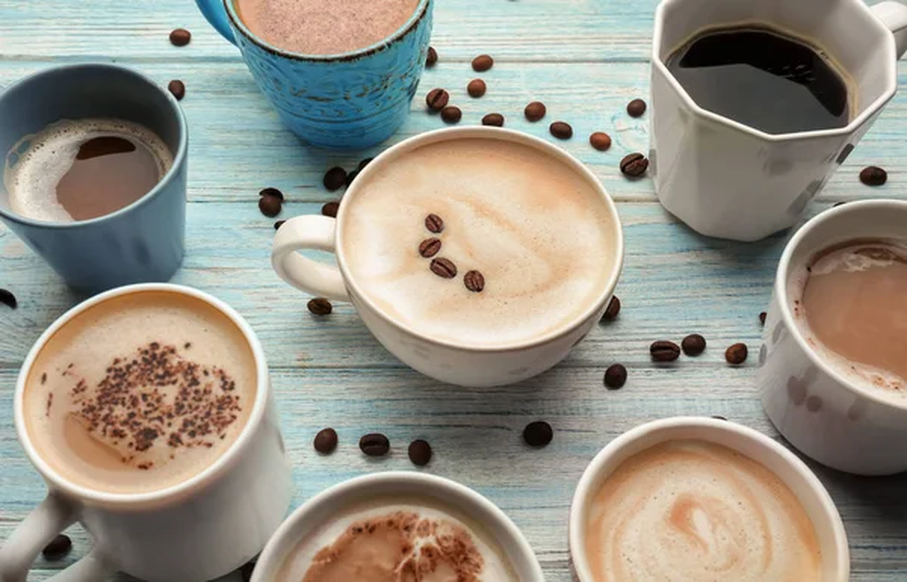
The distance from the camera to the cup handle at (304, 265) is 24.5 inches.
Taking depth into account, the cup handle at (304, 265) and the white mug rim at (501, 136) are 3.6 inches apart.
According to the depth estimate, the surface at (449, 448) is 24.6 inches from the camera.
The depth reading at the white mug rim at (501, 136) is 25.2 inches.
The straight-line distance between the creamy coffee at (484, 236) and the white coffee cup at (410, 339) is 2.4 inches.
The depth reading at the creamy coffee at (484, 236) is 24.5 inches.
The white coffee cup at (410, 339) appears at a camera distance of 23.0 inches.
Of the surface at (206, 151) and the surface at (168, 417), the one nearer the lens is the surface at (168, 417).
